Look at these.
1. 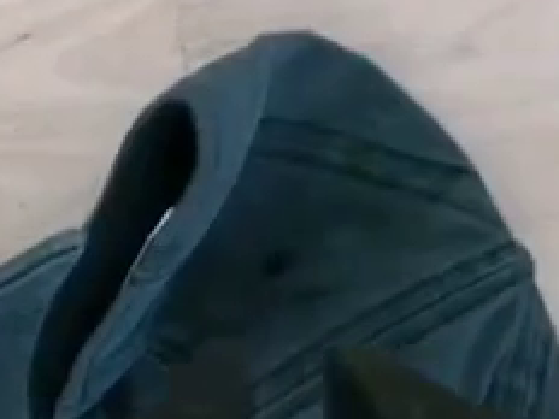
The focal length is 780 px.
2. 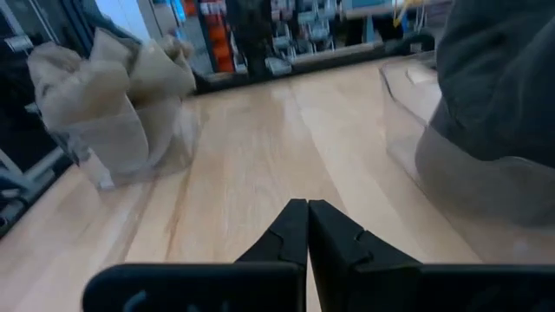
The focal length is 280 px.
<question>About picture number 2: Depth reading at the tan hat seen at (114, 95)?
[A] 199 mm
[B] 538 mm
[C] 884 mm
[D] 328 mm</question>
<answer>[D]</answer>
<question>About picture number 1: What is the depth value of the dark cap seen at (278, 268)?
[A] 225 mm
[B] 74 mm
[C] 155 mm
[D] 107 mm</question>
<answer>[A]</answer>
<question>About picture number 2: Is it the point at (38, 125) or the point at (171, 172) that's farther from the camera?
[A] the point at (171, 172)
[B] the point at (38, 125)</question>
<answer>[B]</answer>
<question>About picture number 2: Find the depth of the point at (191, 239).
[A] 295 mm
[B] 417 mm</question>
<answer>[A]</answer>
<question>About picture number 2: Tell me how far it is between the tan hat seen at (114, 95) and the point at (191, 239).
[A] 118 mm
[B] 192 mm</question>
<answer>[B]</answer>
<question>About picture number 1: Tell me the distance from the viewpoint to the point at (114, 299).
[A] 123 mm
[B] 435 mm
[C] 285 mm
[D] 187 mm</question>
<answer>[D]</answer>
